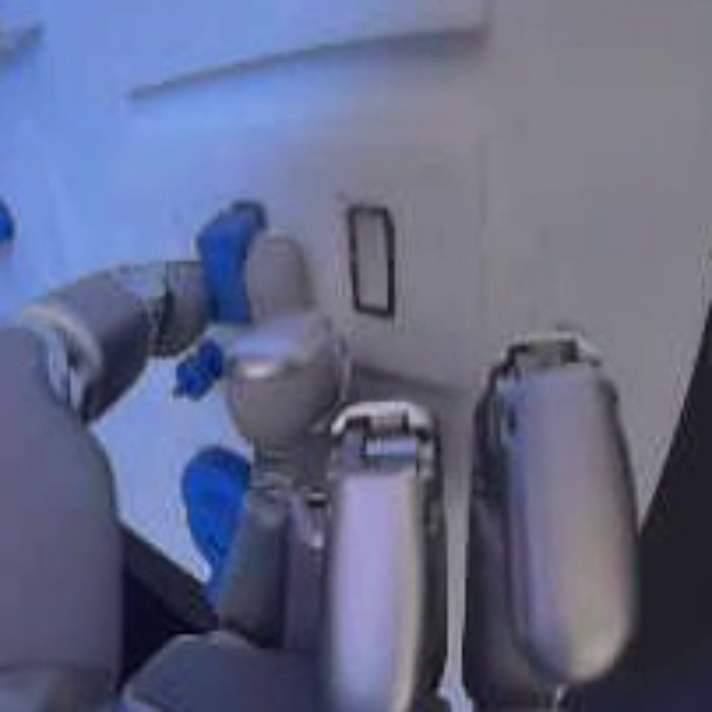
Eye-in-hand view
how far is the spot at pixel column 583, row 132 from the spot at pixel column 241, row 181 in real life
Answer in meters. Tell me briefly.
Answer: About 0.09 m.
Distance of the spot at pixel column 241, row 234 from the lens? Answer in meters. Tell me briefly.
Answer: 0.12 m from the camera.
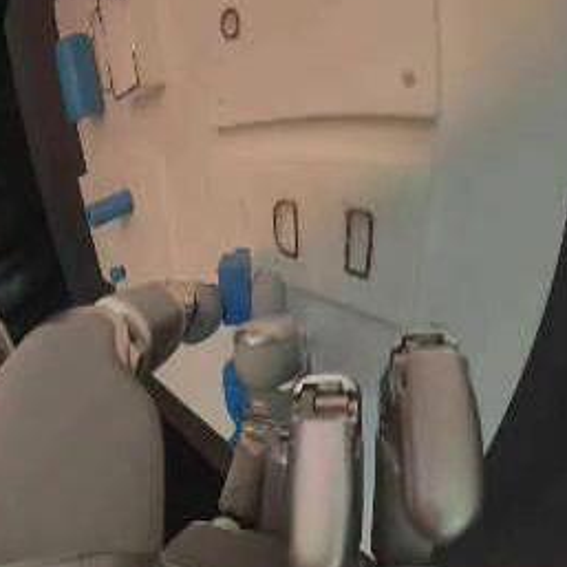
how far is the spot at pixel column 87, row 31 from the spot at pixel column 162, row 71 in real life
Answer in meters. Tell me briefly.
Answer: About 0.11 m.
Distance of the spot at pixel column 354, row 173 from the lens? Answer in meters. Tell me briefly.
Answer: 0.13 m from the camera.
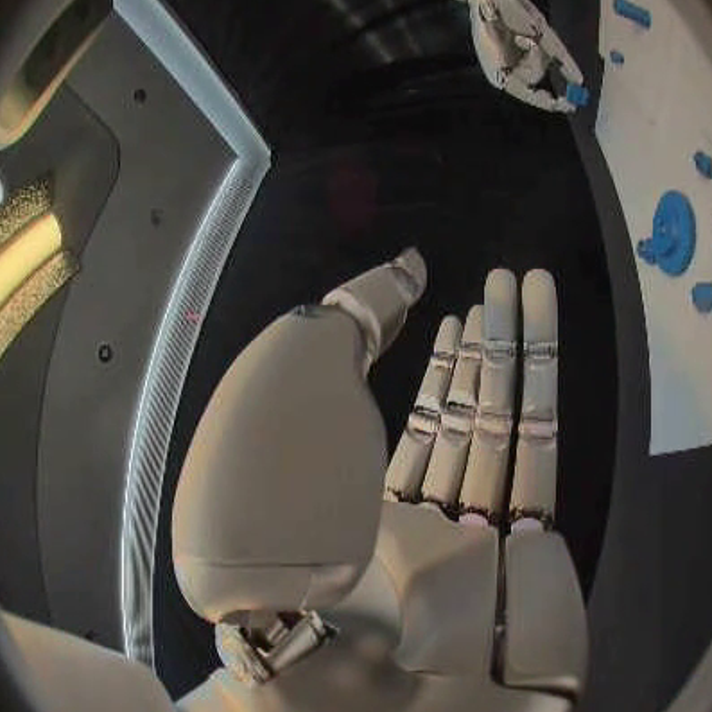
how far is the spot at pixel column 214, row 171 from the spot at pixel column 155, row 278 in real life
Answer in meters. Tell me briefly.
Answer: About 0.67 m.
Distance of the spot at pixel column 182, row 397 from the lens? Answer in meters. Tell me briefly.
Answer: 1.13 m from the camera.
